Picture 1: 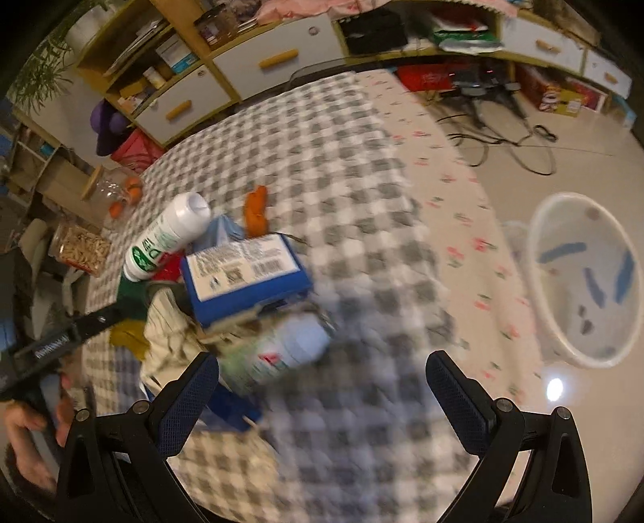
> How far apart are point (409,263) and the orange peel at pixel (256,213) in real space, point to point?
About 16.2 centimeters
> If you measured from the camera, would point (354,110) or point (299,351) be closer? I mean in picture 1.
Point (299,351)
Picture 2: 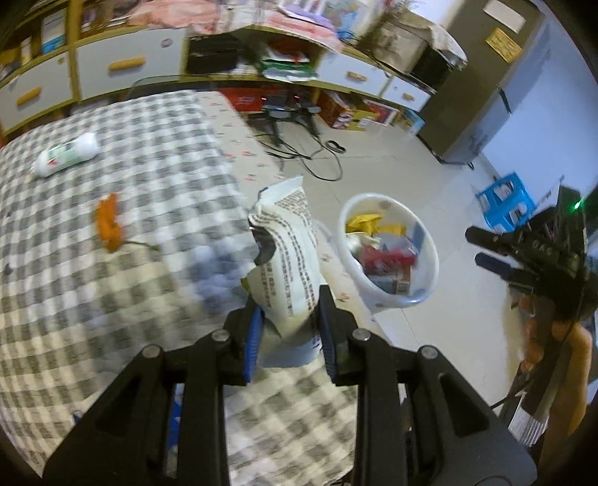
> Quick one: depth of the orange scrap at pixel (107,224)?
About 17.2 centimeters
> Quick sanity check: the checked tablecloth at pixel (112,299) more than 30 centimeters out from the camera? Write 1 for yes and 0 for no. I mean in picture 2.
0
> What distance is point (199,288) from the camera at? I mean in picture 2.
About 19.1 centimeters
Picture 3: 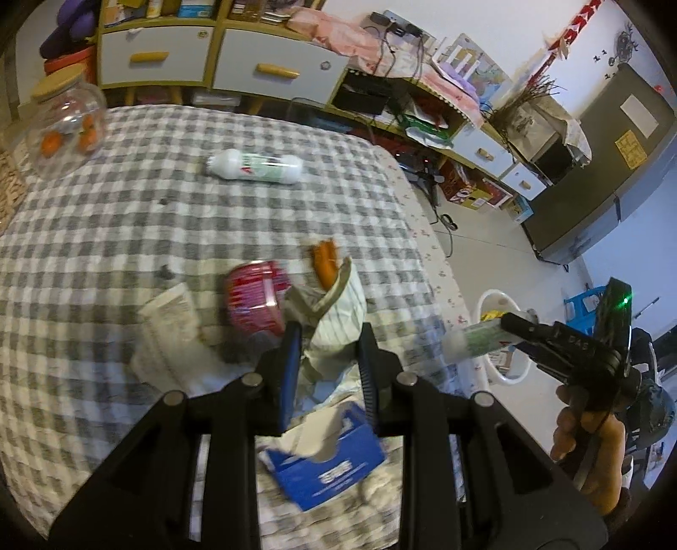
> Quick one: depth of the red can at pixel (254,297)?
About 20.2 centimeters
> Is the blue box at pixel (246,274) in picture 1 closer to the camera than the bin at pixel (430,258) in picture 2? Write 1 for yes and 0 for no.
1
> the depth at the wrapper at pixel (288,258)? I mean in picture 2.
About 10.1 centimeters
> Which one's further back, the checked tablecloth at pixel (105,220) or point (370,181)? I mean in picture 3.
Point (370,181)
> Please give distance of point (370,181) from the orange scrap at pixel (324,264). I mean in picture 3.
About 19.9 centimeters
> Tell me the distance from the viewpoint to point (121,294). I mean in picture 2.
About 16.1 centimeters
